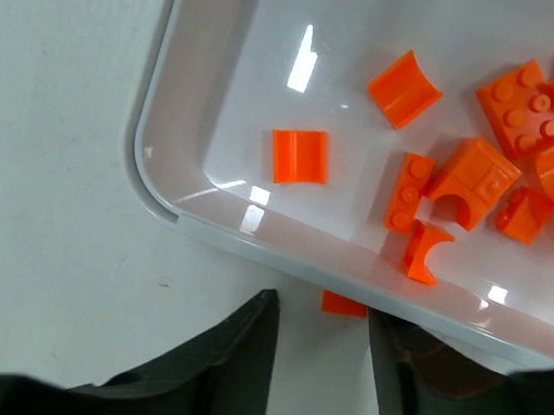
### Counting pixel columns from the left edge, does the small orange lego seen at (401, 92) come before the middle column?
no

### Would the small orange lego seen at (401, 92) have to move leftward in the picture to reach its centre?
yes

